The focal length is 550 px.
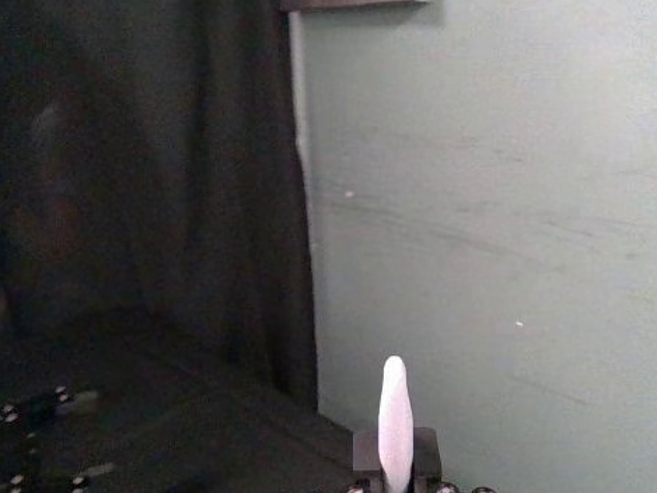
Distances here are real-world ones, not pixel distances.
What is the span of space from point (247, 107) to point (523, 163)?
18.27 inches

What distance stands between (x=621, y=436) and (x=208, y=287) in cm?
70.9

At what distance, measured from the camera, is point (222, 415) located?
0.678m

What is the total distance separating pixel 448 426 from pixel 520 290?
0.305 metres

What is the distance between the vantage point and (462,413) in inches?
36.00

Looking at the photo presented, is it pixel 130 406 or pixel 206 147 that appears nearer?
pixel 130 406

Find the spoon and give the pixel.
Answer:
(392, 440)

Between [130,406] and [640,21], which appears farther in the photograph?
[130,406]

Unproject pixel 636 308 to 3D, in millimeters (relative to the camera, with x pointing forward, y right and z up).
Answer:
(672, 387, -78)

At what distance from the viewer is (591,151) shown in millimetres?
659

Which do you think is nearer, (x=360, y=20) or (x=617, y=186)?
(x=617, y=186)

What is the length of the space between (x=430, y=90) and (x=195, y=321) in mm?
591

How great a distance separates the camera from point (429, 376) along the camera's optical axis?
3.096 feet

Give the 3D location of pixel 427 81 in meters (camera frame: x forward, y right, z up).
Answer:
(0.786, 0.144, 0.238)

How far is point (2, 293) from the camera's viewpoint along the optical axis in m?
0.860

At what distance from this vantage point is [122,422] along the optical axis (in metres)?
0.673

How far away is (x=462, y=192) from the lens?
0.798 metres

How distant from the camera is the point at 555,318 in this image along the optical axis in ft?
2.467
